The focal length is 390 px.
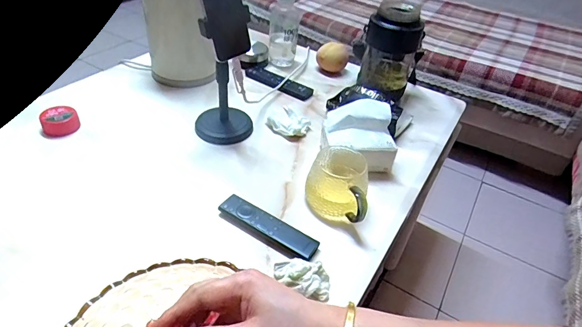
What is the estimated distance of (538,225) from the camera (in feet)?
4.201

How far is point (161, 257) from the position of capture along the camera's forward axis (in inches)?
21.85

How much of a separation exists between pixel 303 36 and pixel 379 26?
28.83 inches

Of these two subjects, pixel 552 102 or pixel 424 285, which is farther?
pixel 552 102

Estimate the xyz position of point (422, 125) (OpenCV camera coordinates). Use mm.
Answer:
(282, -81, 827)

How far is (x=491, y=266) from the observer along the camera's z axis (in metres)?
1.148

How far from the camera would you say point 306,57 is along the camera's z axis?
99.5cm

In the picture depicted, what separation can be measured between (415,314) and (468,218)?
40.4 centimetres

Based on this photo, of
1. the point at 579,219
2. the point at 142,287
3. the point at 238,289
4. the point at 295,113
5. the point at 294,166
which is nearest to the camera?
the point at 238,289

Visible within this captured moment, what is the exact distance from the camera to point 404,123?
0.822 meters

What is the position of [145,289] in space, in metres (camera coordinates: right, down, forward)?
(-0.161, 0.139, 0.429)

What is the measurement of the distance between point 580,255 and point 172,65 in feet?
3.242

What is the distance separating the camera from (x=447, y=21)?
5.234 feet

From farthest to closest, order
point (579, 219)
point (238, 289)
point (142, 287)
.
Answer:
point (579, 219) > point (142, 287) > point (238, 289)

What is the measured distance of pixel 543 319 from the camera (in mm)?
1062

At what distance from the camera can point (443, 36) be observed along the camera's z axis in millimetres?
1445

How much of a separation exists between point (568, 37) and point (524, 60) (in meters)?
0.521

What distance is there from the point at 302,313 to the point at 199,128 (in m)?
0.503

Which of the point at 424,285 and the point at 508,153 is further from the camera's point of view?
the point at 508,153

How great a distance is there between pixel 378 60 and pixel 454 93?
0.600 metres

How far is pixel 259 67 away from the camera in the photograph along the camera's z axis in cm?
94.7

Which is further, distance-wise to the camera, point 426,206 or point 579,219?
point 426,206

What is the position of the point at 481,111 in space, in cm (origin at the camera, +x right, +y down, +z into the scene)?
(65.8, -17.8, 133.5)
